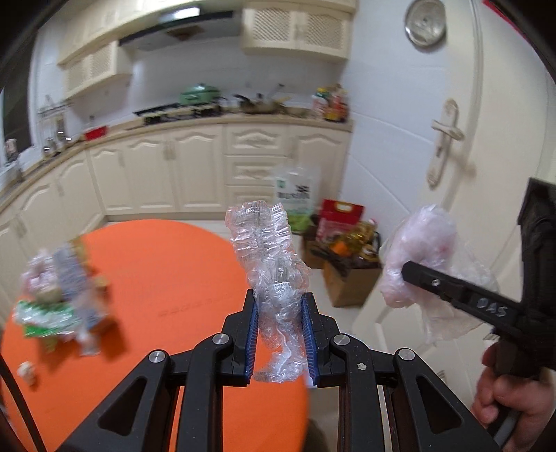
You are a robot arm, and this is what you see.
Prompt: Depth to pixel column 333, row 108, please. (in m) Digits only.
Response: 1.474

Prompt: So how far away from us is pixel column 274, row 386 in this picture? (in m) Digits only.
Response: 0.318

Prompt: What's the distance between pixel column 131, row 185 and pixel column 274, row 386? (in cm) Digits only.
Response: 203.0

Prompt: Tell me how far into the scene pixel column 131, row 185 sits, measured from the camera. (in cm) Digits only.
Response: 163.3

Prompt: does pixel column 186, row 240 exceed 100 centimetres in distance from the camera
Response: No

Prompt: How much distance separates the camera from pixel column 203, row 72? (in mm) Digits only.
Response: 1521

